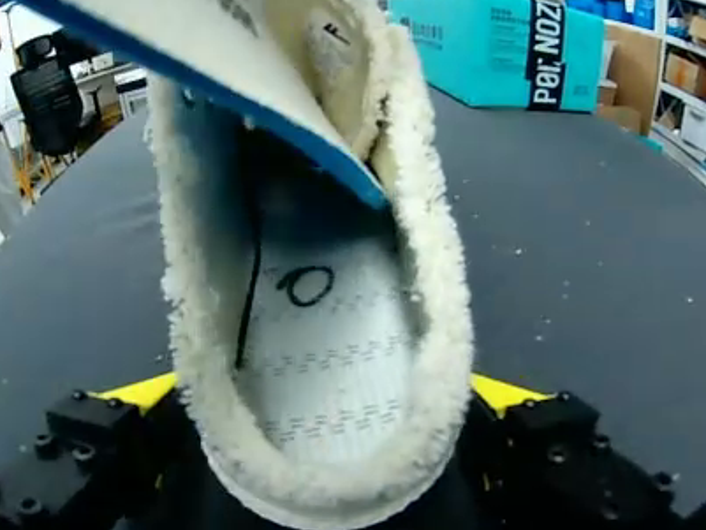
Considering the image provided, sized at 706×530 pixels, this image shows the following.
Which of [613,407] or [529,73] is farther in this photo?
[529,73]

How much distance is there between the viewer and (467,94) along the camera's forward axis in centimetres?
39.4

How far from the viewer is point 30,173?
2192mm

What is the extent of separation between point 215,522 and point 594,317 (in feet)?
0.544

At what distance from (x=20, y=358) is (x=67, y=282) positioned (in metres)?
0.057

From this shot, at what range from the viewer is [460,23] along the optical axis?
35.7cm

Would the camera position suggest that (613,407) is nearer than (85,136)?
Yes

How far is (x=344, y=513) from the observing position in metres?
0.065

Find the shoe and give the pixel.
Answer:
(312, 316)

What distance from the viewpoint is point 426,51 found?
1.540ft

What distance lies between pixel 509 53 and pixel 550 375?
1.263 feet

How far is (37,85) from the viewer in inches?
56.31

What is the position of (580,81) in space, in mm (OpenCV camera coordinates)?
(317, -238, 388)

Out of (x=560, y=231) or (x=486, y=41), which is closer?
(x=560, y=231)

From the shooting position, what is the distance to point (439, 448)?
70mm

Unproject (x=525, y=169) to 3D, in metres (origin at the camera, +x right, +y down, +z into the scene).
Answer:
(0.136, -0.071, 0.260)

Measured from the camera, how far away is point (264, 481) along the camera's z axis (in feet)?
0.213

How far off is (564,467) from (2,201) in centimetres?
195.1
